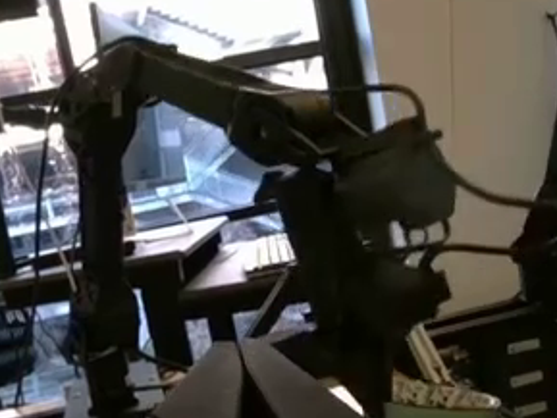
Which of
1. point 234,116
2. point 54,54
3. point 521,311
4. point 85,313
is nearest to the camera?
point 234,116

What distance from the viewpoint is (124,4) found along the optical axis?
3.199 meters

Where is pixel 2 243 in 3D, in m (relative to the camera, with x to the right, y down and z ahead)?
(-0.605, 0.074, 1.295)

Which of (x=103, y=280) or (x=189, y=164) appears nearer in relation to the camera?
(x=103, y=280)

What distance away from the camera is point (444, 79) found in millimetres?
3194

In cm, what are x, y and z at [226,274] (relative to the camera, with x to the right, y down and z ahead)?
(-11.0, 13.4, 126.5)

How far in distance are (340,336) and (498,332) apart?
0.452 metres

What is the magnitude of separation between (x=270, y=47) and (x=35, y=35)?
1.221 meters

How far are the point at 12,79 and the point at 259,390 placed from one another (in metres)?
3.306

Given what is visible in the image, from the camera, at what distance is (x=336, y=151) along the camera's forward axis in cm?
48.8

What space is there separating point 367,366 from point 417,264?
88 millimetres

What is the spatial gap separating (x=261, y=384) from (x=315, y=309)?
1.369 feet

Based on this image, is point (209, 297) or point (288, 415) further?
point (209, 297)

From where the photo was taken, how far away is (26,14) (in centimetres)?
303.8

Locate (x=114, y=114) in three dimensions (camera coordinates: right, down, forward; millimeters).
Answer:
(-175, -100, 653)

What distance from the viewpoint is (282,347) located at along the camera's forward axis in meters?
0.457

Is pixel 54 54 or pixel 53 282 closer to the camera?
pixel 53 282

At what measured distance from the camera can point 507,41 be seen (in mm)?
3280

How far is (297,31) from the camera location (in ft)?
11.347

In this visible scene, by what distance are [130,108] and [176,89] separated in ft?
0.284

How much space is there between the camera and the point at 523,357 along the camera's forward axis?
0.862 metres

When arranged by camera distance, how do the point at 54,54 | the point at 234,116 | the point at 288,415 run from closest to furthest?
the point at 288,415 → the point at 234,116 → the point at 54,54

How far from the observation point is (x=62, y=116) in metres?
0.678
